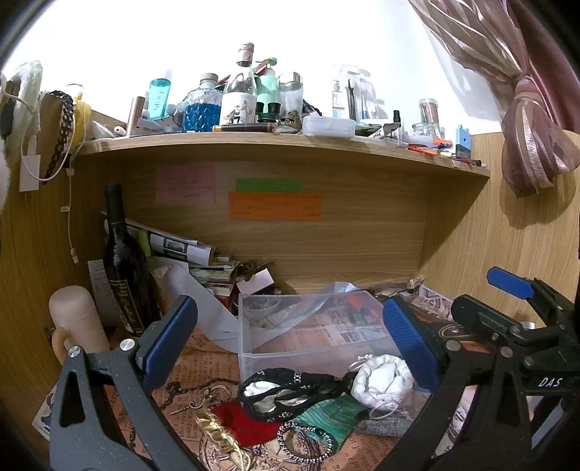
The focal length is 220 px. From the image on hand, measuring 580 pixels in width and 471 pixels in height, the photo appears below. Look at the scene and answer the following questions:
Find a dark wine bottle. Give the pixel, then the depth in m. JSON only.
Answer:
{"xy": [123, 275], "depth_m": 0.243}

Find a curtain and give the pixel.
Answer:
[537, 119]

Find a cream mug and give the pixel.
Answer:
(76, 319)

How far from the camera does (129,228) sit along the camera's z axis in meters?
0.32

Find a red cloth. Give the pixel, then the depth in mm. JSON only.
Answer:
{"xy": [243, 417], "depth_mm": 197}

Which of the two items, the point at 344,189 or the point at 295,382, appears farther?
the point at 344,189

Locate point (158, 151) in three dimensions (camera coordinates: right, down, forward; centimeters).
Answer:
(-20.9, -13.1, 29.4)

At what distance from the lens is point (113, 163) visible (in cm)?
33.9

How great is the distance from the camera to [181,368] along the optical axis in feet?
0.91

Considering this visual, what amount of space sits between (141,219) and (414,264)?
742 mm

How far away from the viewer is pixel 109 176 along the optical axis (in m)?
0.34

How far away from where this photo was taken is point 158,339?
69 mm

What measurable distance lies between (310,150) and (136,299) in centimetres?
32.8

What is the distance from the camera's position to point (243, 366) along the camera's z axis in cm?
23.5

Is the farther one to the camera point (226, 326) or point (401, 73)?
point (401, 73)

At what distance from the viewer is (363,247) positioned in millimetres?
542

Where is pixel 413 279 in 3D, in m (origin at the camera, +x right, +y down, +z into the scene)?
(0.364, 0.135, 0.572)

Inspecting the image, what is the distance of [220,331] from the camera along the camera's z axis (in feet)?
1.23

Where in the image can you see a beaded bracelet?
[305,444]

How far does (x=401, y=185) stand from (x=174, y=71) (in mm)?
656

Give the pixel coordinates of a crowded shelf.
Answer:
(283, 148)

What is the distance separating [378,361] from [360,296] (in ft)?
0.69

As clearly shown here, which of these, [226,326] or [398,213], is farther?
[398,213]
